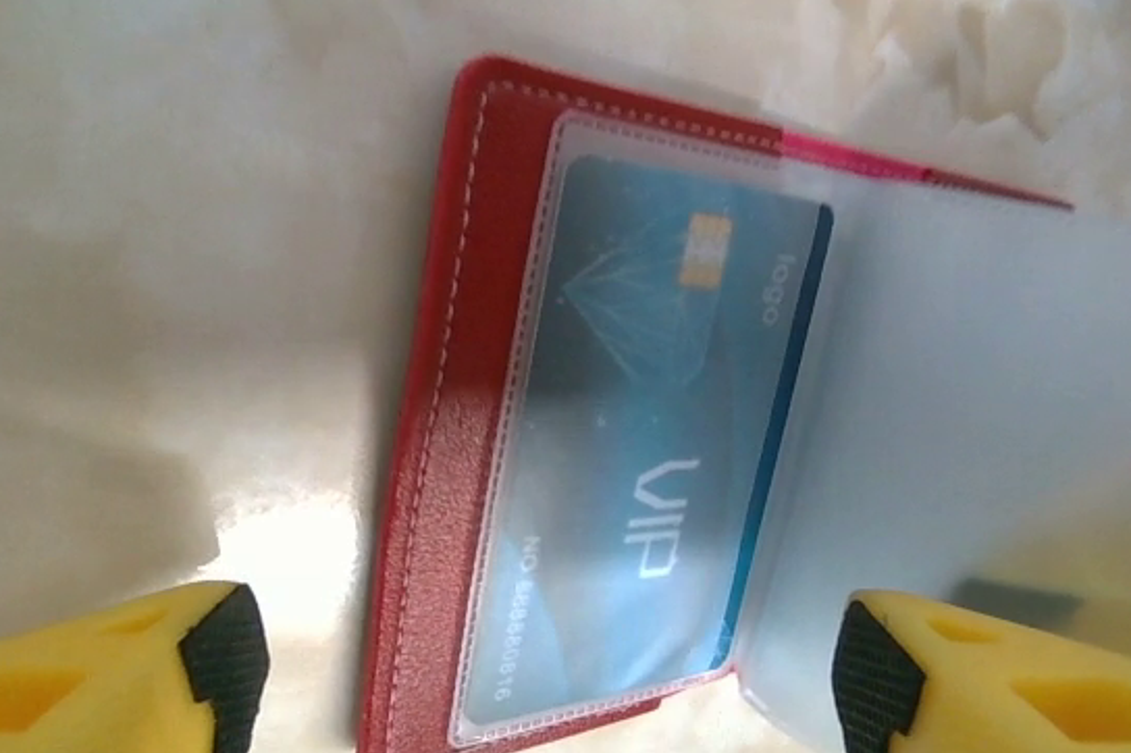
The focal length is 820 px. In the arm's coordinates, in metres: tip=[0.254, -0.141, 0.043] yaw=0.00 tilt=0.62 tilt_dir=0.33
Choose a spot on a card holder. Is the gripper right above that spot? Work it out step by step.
Card holder: at (429, 446)
Going straight down, the gripper lands at: (447, 533)
Gap right in the image ~ -0.003 m
Gap up in the image ~ 0.013 m
Image right, in the arm's axes = (cos(yaw), sin(yaw)) = (cos(0.00), sin(0.00)) = (1.000, 0.000)
Image up, in the arm's axes = (-sin(yaw), cos(yaw)) = (0.000, 1.000)
Move = gap right * image right + gap up * image up = -0.003 * (1.000, 0.000) + 0.013 * (0.000, 1.000) = (-0.003, 0.013) m
Target = tip + move = (0.254, -0.141) + (-0.003, 0.013) = (0.251, -0.128) m
Length of the move = sqrt((-0.003)**2 + 0.013**2) = 0.013 m
Lined up (within 0.02 m)? 0.013 < 0.02, so yes
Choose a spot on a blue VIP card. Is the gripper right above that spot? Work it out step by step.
Blue VIP card: at (662, 466)
Going straight down, the gripper lands at: (447, 533)
Gap right in the image ~ 0.036 m
Gap up in the image ~ 0.002 m
Image right, in the arm's axes = (cos(yaw), sin(yaw)) = (cos(0.00), sin(0.00)) = (1.000, 0.000)
Image up, in the arm's axes = (-sin(yaw), cos(yaw)) = (0.000, 1.000)
Move = gap right * image right + gap up * image up = 0.036 * (1.000, 0.000) + 0.002 * (0.000, 1.000) = (0.036, 0.002) m
Target = tip + move = (0.254, -0.141) + (0.036, 0.002) = (0.290, -0.139) m
Length of the move = sqrt(0.036**2 + 0.002**2) = 0.036 m
Lined up (within 0.02 m)? 0.036 >= 0.02, so no
